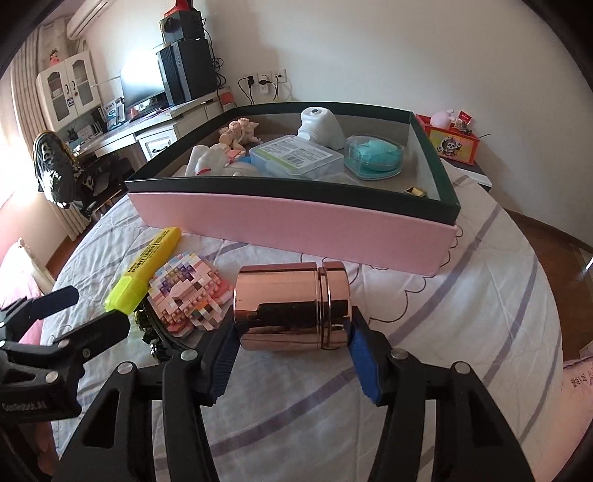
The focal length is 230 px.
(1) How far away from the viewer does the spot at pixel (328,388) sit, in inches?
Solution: The spot at pixel (328,388) sits about 4.0 inches away.
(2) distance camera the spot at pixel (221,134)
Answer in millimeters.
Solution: I'd say 282 millimeters.
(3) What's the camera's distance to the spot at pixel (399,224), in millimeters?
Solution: 119 millimeters from the camera.
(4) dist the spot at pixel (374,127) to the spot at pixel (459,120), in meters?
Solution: About 1.108 meters, straight-line.
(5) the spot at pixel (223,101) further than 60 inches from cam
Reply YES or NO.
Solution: NO
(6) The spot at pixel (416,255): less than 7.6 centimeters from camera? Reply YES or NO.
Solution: NO
